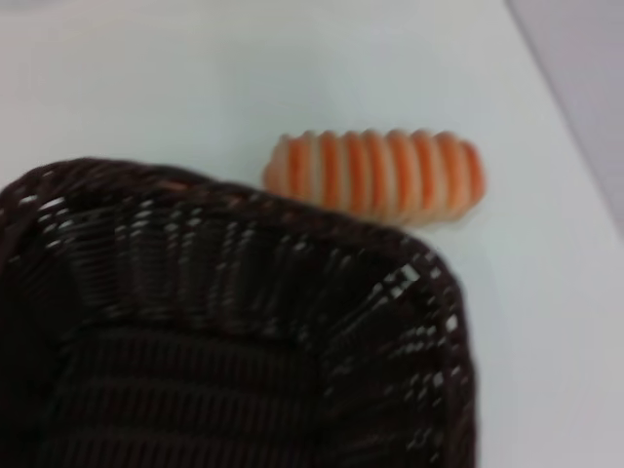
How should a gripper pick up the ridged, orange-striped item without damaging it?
Close gently around its narrower sides and avoid squeezing hard, in case it is soft.
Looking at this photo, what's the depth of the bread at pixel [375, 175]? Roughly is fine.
35 centimeters
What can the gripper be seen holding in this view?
nothing visible
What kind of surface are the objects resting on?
a plain white surface
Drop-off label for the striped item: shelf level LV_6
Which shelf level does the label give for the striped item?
LV_6
